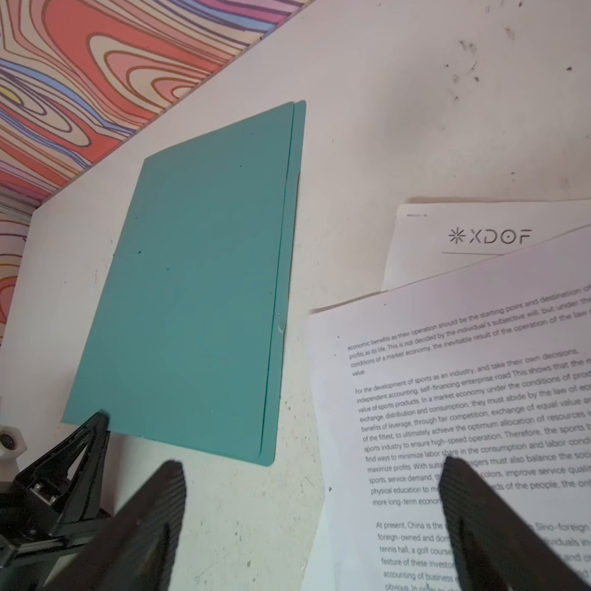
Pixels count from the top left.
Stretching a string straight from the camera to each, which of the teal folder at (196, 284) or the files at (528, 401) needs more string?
The teal folder.
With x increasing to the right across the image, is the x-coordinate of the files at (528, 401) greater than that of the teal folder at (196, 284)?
Yes.
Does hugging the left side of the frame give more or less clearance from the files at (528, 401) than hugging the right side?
More.
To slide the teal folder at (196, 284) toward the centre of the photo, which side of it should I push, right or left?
Left.
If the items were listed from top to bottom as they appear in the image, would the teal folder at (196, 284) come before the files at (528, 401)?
Yes.
